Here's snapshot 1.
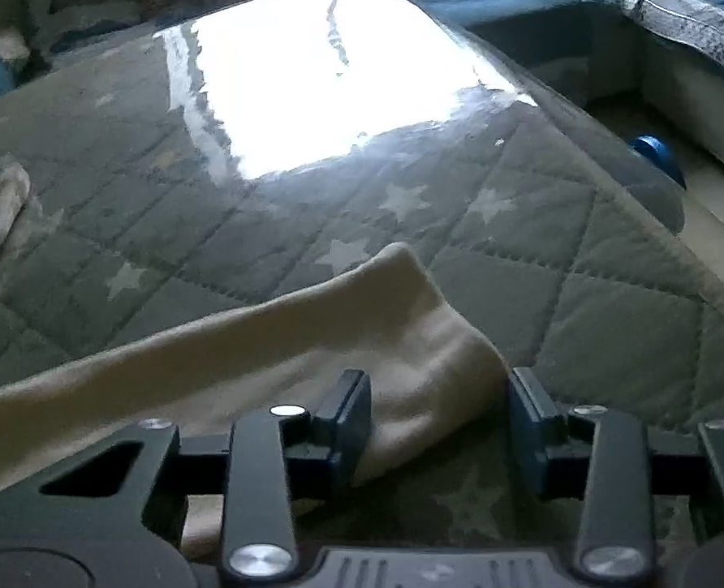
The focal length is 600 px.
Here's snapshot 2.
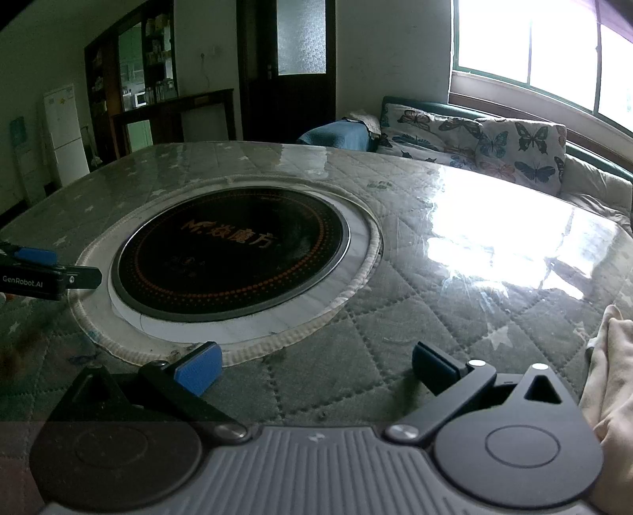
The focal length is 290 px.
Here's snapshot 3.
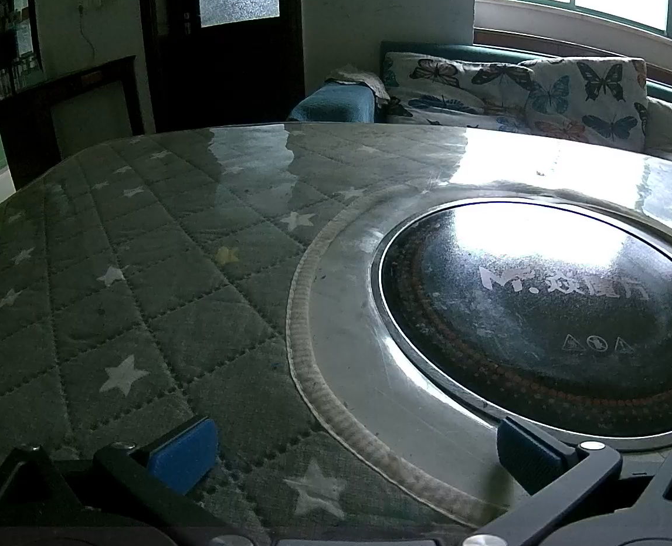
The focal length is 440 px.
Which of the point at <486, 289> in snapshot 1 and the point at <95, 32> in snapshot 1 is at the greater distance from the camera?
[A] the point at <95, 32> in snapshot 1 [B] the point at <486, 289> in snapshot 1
A
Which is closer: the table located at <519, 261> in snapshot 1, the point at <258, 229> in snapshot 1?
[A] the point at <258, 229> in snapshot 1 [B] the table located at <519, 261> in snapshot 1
B
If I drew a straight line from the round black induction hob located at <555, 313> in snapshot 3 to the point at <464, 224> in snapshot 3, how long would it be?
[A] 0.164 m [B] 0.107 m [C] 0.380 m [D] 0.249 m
B
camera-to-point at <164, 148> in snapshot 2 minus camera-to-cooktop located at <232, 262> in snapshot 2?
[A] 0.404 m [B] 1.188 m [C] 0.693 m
A
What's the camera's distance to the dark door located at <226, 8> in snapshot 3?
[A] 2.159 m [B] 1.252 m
A
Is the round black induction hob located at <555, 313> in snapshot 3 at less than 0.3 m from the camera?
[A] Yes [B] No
A
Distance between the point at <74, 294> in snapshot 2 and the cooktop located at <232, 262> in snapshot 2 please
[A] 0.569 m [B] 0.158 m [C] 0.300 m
B
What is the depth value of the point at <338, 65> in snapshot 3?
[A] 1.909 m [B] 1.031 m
A
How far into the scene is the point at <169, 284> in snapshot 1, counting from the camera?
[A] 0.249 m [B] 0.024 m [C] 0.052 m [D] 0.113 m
A
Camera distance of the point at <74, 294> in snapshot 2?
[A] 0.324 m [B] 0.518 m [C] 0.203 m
C
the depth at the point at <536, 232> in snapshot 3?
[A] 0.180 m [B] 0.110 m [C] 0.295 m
C
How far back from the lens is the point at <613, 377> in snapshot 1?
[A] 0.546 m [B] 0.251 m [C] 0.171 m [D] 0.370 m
C
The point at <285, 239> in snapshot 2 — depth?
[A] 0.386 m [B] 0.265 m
B
